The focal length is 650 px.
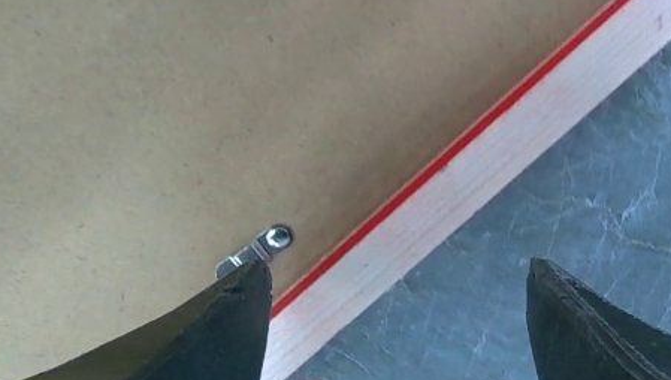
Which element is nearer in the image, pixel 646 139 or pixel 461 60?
pixel 461 60

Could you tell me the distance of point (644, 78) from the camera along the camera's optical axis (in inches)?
7.08

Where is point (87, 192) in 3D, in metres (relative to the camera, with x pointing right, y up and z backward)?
(-0.061, -0.001, -0.168)

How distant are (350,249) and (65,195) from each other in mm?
72

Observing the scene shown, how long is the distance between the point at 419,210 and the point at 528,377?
0.08 meters

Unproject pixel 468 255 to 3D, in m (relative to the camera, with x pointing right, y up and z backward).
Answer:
(0.040, -0.020, -0.191)

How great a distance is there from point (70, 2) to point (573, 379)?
13.4cm

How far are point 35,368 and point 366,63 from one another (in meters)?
0.12

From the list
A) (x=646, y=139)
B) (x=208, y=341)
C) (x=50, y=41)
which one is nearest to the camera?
(x=208, y=341)

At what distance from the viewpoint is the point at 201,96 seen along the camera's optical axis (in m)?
0.16

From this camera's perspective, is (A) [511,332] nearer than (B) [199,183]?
No

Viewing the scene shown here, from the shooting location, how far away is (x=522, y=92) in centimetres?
16.5

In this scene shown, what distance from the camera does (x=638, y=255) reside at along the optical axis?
0.644 ft

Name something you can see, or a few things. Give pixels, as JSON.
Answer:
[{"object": "small metal clip", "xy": [256, 252]}]

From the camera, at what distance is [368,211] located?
0.18 m

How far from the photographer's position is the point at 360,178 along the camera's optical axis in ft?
0.57

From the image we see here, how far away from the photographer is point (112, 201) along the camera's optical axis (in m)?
0.17

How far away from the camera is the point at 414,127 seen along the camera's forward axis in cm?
17.0
